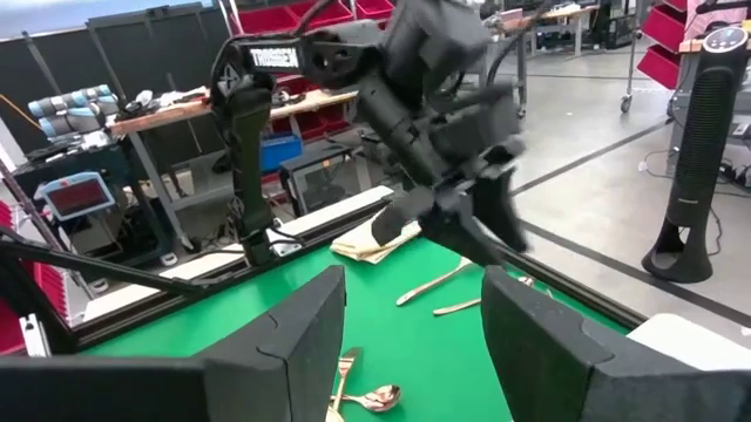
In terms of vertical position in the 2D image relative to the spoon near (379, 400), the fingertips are further up.
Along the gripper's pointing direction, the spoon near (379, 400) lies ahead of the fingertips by 0.254 m.
